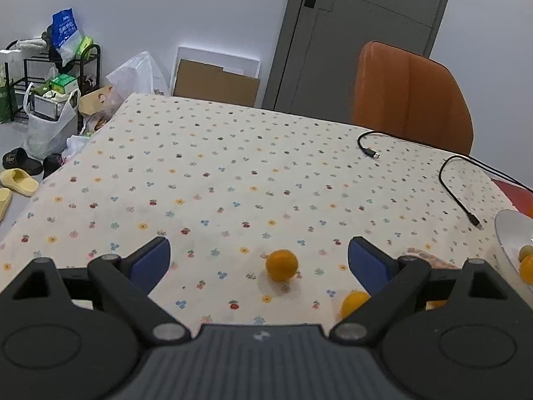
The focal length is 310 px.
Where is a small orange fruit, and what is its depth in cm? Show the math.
Pixel: (281, 262)
Endpoints: (266, 270), (297, 260)
Size in the image = sqrt((297 - 266)**2 + (270 - 260)**2) = 33 px
Physical size ~ 2.5 cm
Distance = focal length * physical size / size in the image = 310 * 2.5 / 33 = 23.5 cm
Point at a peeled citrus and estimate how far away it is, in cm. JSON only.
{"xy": [353, 300], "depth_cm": 21.0}
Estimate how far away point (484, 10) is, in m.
1.073
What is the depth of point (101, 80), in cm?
162.7
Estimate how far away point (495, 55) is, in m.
1.031
